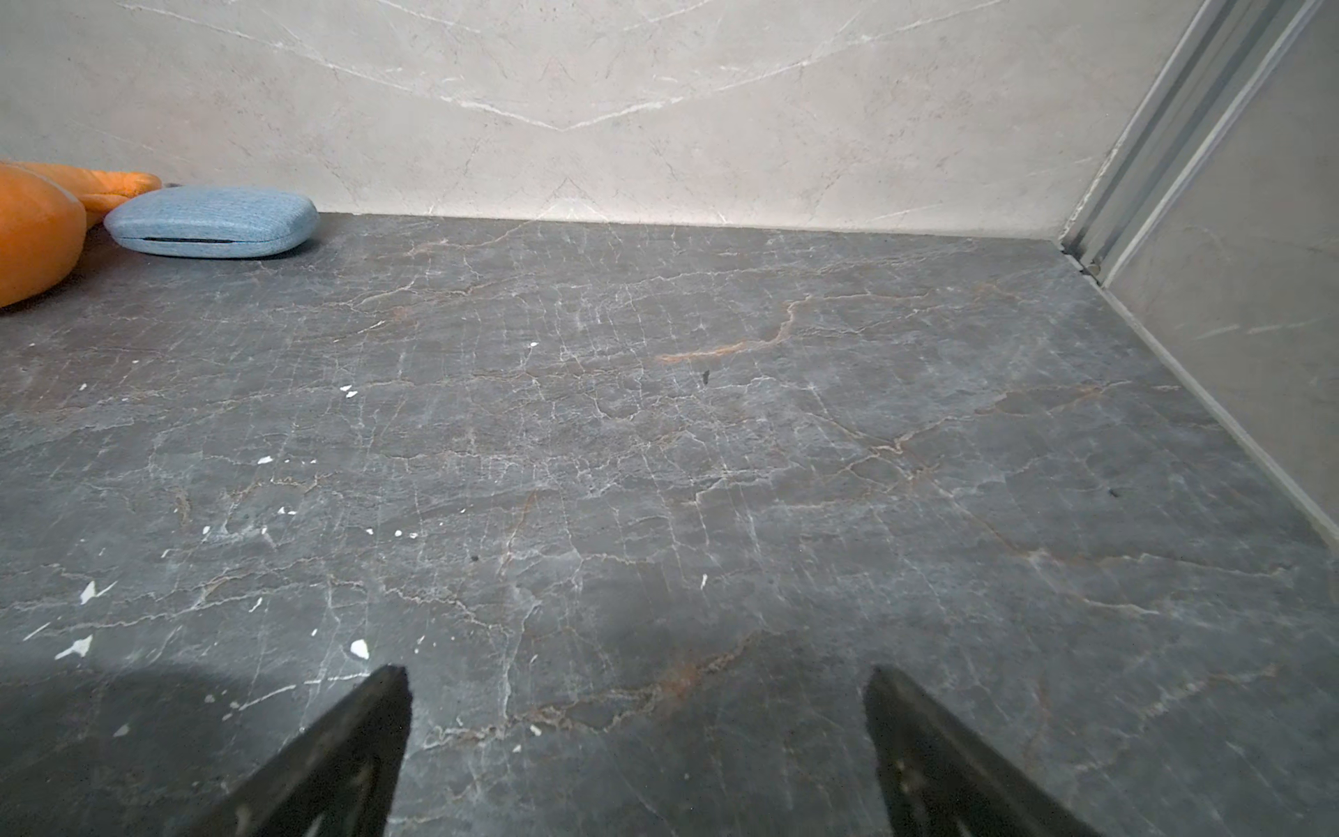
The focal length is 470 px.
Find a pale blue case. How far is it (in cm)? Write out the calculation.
Position in the image: (202, 222)
Edges: (210, 257), (212, 186)
Size in the image = sqrt((212 - 210)^2 + (257 - 186)^2) = 71 px
Actual size ≈ 5.3 cm
Distance from the camera = focal length * actual size / size in the image = 470 * 5.3 / 71 = 35.1 cm
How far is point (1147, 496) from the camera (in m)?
0.21
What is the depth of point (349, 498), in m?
0.22
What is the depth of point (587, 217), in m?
0.44
